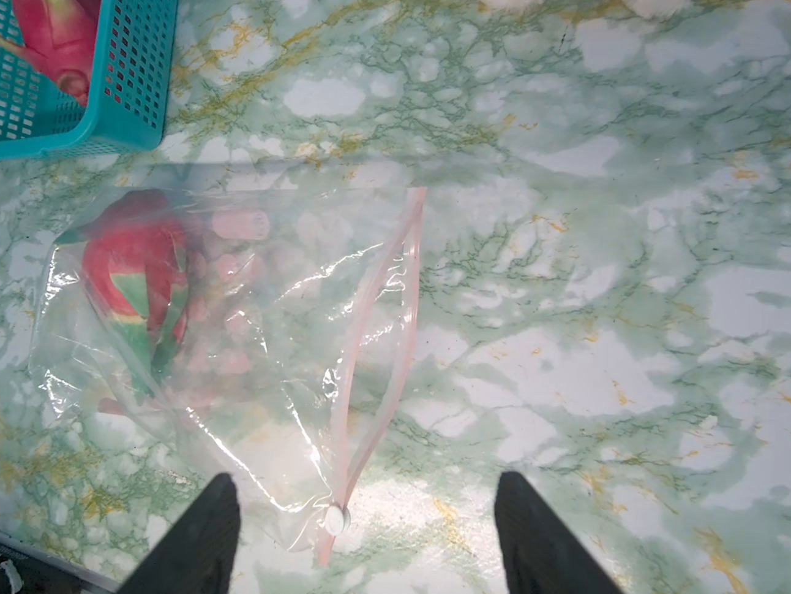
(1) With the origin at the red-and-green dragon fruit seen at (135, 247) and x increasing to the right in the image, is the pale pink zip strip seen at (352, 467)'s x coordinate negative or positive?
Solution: Positive.
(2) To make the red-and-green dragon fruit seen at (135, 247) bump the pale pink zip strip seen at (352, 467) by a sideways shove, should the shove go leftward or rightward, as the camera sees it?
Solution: Rightward.
